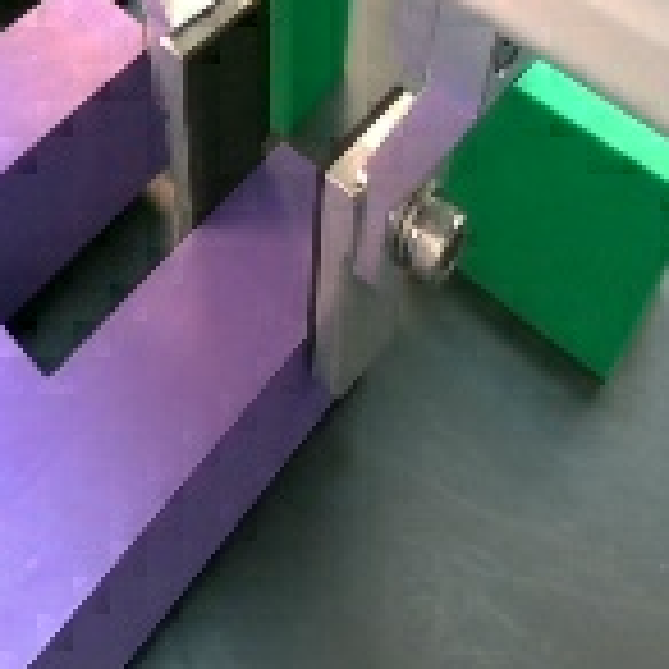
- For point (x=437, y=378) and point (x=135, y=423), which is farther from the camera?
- point (x=437, y=378)
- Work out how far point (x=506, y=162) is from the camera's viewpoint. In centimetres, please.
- approx. 16.9 centimeters
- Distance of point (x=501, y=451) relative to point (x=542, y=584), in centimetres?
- approx. 2.5 centimeters
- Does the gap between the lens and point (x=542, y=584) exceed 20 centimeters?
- no
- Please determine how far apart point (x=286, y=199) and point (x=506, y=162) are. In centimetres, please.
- approx. 4.9 centimeters
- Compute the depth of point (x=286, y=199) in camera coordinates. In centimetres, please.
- approx. 16.6 centimeters
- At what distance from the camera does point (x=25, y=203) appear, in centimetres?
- approx. 17.1 centimeters
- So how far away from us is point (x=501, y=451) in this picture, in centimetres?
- approx. 16.9 centimeters
